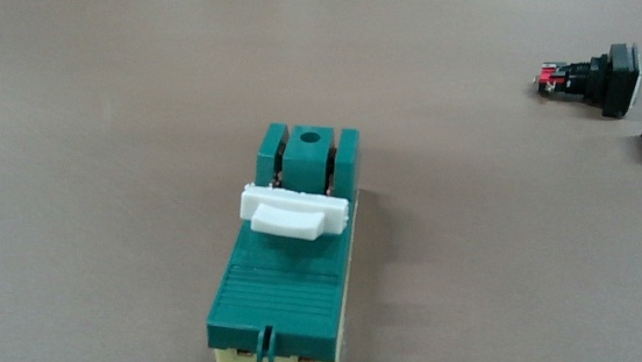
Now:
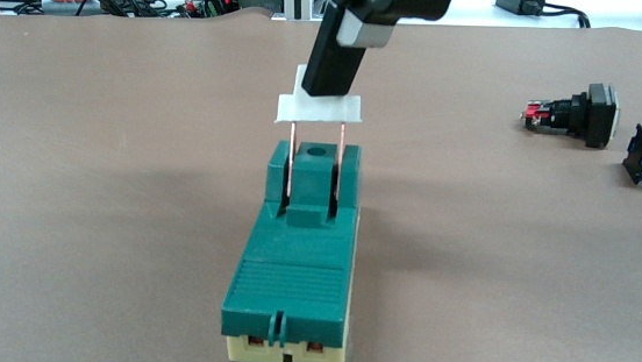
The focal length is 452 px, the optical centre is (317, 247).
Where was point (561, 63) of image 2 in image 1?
[580, 14]
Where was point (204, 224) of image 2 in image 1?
[193, 210]
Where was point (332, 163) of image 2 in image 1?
[327, 149]
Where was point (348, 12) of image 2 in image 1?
moved
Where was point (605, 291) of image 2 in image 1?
[614, 287]
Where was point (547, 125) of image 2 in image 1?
[562, 90]
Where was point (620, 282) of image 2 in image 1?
[631, 276]
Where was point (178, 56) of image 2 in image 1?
[167, 9]
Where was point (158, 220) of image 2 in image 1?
[146, 206]
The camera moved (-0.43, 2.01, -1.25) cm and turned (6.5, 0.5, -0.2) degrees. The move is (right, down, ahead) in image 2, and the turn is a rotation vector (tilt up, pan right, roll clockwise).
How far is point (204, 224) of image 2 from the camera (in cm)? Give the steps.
Same point in image 1: (193, 210)
Lens distortion: small
Without the rotation = (193, 210) rotated by (-6.5, -0.5, 0.2) degrees = (189, 261)
Disparity in y = 261 - 224 = 37 px
Pixels from centre = 261 - 247 = 14 px
Depth = (focal length · move down - pixels from centre · move ahead) / disparity = (452 · 2.01 - 14 · (-1.25)) / 37 = (908.52 - (-17.5)) / 37 = 926.02 / 37 = 25.0 cm
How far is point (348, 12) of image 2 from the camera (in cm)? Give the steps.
Same point in image 1: it moved, so can't triangulate
Depth by eye ≈ 19.3 cm
